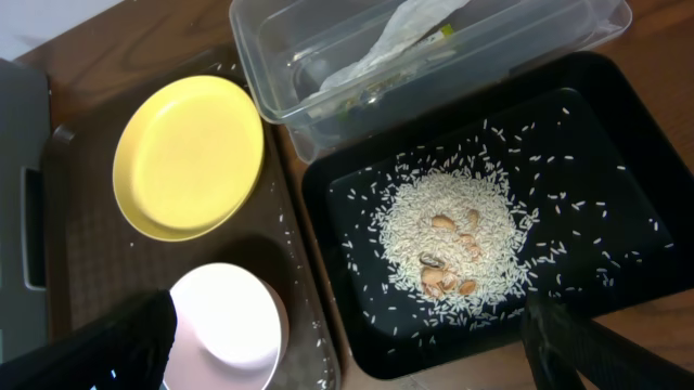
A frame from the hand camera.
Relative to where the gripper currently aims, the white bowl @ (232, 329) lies 10.7 cm left and 18.5 cm down.
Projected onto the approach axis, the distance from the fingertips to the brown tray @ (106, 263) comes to 24.6 cm.
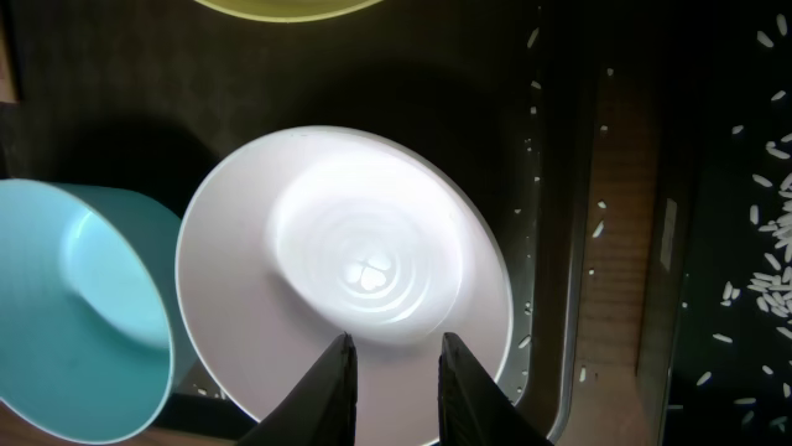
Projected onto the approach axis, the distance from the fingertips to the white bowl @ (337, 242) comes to 8.6 cm.
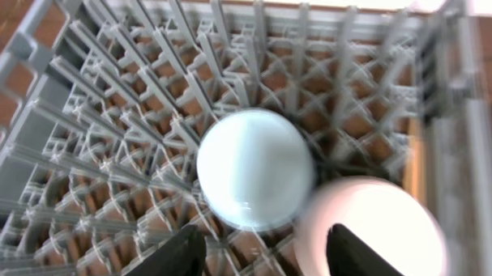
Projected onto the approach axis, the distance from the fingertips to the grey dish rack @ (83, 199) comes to 18.3 cm.
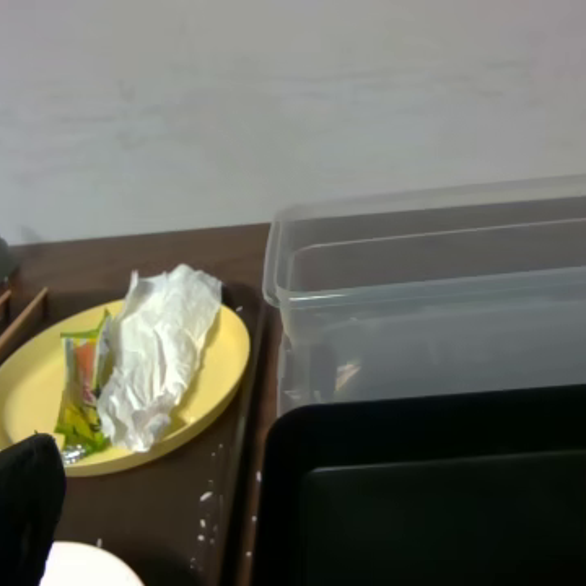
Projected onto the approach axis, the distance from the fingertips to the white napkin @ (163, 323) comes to 27.5 cm.
